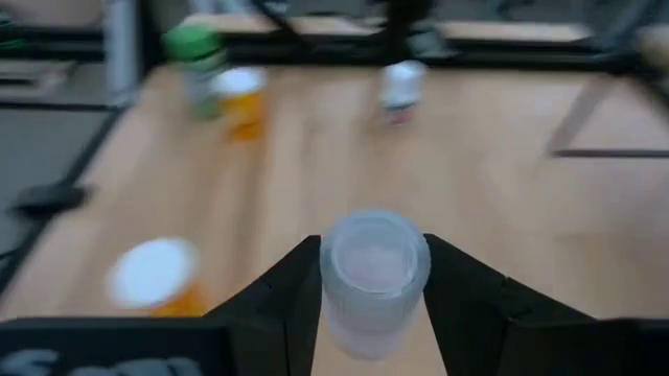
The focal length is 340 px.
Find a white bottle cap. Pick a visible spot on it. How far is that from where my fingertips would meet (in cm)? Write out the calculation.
Where the fingertips would meet: at (369, 246), depth ≈ 10.9 cm
White bottle cap: at (402, 73), depth ≈ 36.7 cm
Forward = object depth - fingertip depth = 36.7 - 10.9 = 25.8 cm
Right of the fingertips ≈ 6.2 cm
Down from the fingertips ≈ -14.5 cm
Total distance = √(forward² + right² + down²) = √(25.8² + 6.2² + (-14.5)²) = 30.2 cm
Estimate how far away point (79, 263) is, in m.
0.27
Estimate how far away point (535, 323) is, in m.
0.05
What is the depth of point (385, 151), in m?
0.38
